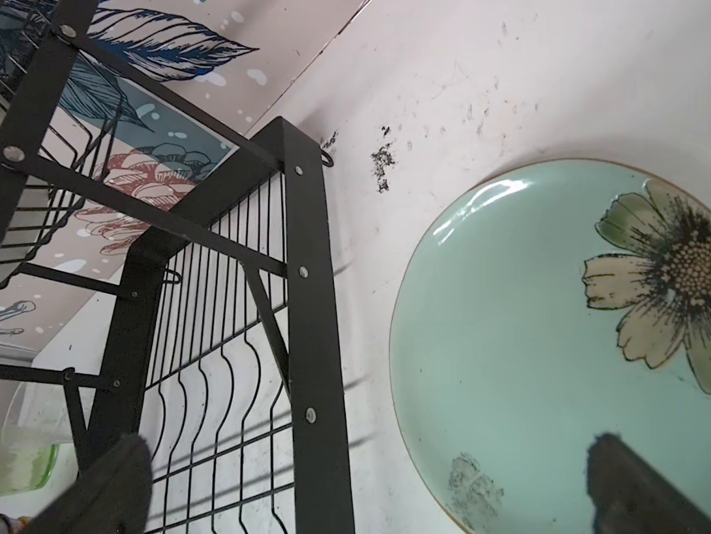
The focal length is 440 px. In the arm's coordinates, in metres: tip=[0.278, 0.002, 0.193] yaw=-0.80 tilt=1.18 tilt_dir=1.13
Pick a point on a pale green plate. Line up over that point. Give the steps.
Pale green plate: pixel (518, 373)
Where the gripper would land: (610, 484)
Offset right in the image ≈ -0.031 m
Offset up in the image ≈ 0.051 m
Image right, in the arm's axes = (cos(yaw), sin(yaw)) = (cos(-0.80), sin(-0.80)) = (0.697, -0.717)
Image up, in the arm's axes = (-sin(yaw), cos(yaw)) = (0.717, 0.697)
Move = offset right × image right + offset up × image up = -0.031 × (0.697, -0.717) + 0.051 × (0.717, 0.697) = (0.015, 0.058) m
Goal = tip + move = (0.278, 0.002) + (0.015, 0.058) = (0.293, 0.060) m
Distance to move = √(0.015² + 0.058²) = 0.060 m
Lined up before the move (within 0.02 m)? 0.060 ≥ 0.02, so no
